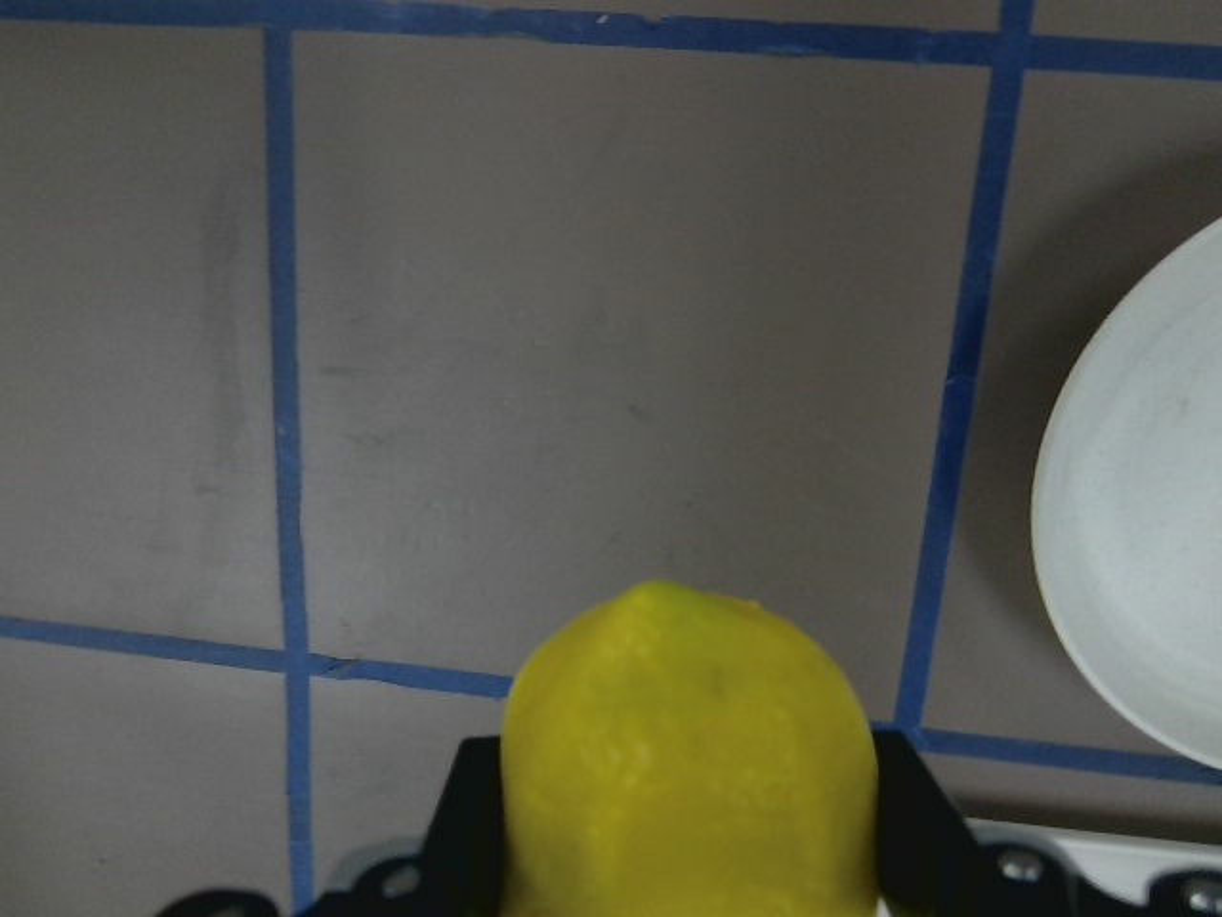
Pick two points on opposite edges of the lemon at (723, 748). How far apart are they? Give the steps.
True span ≈ 5.8 cm
Edge pixels: (503, 748), (873, 748)
Span in the image = 873 − 503 = 370 px
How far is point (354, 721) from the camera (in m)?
0.359
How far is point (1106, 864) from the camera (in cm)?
33.4
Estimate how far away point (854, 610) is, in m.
0.323
